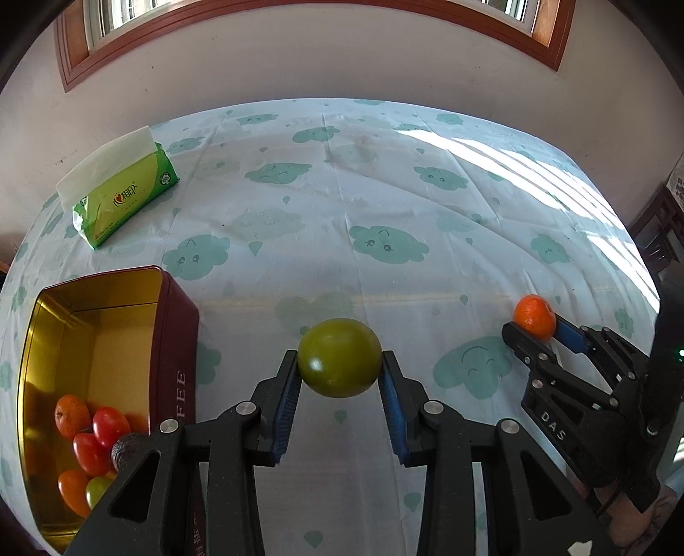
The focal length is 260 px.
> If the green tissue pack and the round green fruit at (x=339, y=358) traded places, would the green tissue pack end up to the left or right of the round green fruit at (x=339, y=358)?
Right.
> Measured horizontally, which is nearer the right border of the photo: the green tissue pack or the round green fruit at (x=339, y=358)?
The round green fruit.
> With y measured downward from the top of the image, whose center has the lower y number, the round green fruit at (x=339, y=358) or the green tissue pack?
The green tissue pack.
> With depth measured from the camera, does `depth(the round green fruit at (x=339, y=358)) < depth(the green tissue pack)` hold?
Yes.
